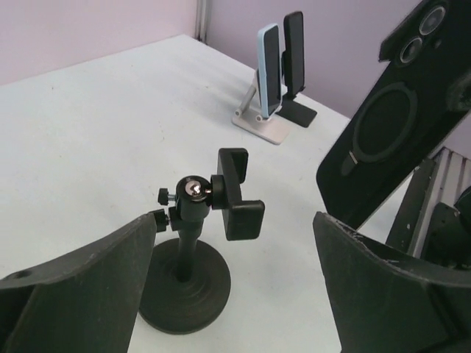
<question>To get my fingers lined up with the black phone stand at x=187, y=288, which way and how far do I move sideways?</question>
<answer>5.5 cm left</answer>
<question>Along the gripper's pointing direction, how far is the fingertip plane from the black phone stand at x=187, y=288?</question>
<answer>2.9 cm</answer>
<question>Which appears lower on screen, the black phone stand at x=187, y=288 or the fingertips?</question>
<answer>the black phone stand at x=187, y=288</answer>
